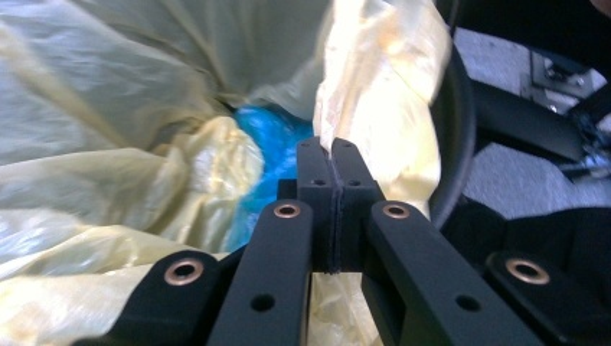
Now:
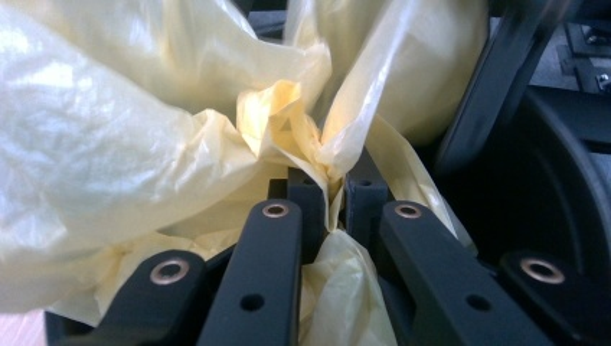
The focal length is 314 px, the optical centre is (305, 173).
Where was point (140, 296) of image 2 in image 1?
on the gripper
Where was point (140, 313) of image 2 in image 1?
on the gripper
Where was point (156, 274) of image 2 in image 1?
on the gripper
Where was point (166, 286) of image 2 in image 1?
on the gripper
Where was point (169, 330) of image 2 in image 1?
on the gripper
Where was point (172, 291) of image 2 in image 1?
on the gripper
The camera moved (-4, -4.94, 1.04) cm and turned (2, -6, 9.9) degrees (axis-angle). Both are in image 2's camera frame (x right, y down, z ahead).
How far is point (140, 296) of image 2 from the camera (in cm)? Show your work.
Match in image 1: it moves with the camera, so can't triangulate
Depth ≈ 5.7 cm
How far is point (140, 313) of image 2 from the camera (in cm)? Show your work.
Match in image 1: it moves with the camera, so can't triangulate
Depth ≈ 5.3 cm
